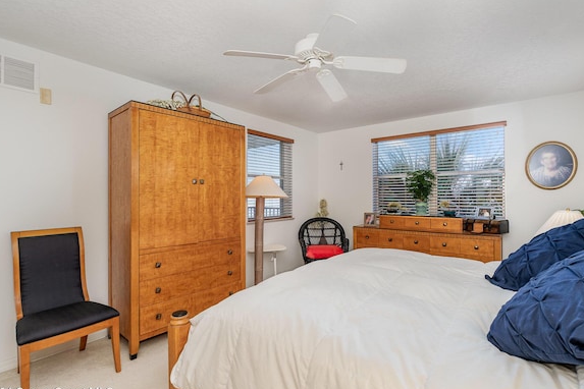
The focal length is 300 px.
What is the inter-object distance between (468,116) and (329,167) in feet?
7.39

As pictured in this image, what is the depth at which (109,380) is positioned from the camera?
216 cm

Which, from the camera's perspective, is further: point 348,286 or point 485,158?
point 485,158

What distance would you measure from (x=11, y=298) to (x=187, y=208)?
4.78 ft

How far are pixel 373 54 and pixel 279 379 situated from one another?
2.38 meters

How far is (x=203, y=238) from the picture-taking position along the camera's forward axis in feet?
9.68

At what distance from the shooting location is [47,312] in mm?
2196

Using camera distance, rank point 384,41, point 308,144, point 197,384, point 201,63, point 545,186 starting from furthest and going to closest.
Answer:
point 308,144
point 545,186
point 201,63
point 384,41
point 197,384

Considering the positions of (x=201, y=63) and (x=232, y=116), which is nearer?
(x=201, y=63)

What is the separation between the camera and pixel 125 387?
2.08m

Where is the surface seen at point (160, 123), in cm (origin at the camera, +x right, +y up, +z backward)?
(-116, 63, -266)

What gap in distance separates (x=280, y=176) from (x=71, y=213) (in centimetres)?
274

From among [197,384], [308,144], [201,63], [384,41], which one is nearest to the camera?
[197,384]

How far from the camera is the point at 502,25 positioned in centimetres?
200

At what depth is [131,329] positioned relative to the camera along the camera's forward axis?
97.1 inches

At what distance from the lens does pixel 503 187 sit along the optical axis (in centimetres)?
367

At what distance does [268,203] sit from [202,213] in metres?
1.65

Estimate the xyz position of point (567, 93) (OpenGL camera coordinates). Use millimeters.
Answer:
(3099, 1142, -3240)

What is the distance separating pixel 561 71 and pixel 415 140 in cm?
185

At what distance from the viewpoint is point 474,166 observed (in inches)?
153

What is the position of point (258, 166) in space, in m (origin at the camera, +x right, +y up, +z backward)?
(-0.49, 0.41, -4.36)

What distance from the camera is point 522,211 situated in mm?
3536

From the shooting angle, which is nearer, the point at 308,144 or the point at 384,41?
the point at 384,41
